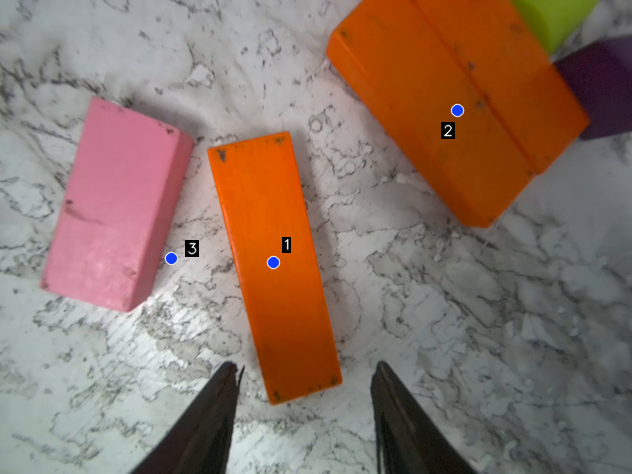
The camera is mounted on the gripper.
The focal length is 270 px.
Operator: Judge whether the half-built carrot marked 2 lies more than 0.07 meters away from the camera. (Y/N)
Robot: Y
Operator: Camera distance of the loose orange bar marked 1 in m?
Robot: 0.095 meters
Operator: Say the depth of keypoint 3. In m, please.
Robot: 0.103 meters
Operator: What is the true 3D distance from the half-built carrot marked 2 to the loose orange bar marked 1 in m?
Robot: 0.085 meters
